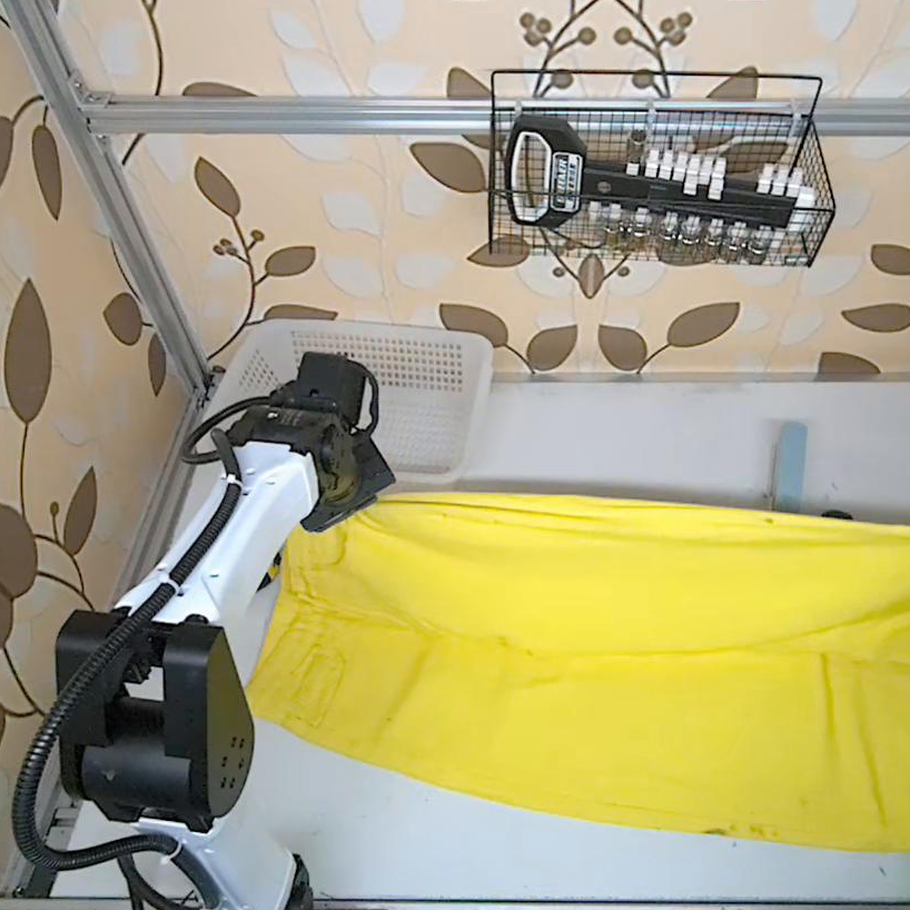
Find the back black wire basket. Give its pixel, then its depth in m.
(719, 166), 0.829 m
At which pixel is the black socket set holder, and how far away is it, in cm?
(551, 174), 86.2 cm
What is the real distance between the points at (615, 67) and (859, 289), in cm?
47.4
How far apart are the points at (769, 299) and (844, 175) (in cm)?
20.6
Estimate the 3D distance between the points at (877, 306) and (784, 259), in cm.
33.4
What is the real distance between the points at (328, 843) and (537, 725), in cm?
25.2
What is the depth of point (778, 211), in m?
0.84
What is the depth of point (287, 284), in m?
1.13
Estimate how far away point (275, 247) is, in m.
1.09
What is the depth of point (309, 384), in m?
0.71
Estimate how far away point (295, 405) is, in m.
0.71
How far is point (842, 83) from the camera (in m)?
0.92
